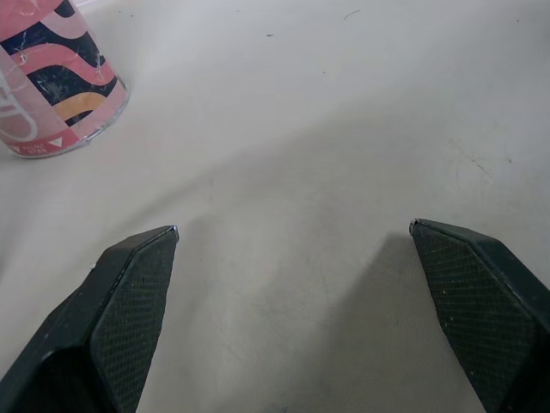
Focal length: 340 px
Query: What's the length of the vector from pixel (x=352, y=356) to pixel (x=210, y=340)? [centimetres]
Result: 4.0
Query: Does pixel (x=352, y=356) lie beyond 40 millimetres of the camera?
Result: yes
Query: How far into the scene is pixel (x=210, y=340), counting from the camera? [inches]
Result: 3.8
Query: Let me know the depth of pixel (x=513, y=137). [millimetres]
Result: 121
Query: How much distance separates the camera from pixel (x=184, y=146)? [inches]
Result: 6.0
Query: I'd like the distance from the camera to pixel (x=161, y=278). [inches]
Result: 3.6
